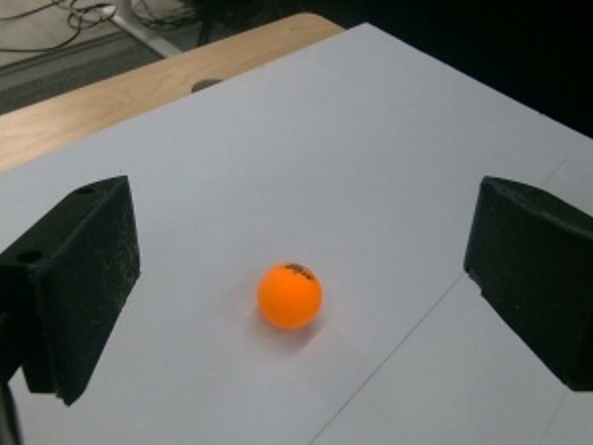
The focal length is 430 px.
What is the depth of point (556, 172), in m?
0.418
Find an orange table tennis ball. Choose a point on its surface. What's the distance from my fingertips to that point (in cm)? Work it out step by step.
Where the fingertips would meet: pixel (294, 220), depth ≈ 10.8 cm
Orange table tennis ball: pixel (288, 288), depth ≈ 25.4 cm
Forward = object depth − fingertip depth = 25.4 − 10.8 = 14.6 cm
Right of the fingertips ≈ 0.3 cm
Down from the fingertips ≈ 3.3 cm
Distance = √(forward² + right² + down²) = √(14.6² + 0.3² + 3.3²) = 15.0 cm
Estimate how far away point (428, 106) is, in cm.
46.6
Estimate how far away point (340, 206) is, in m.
0.352
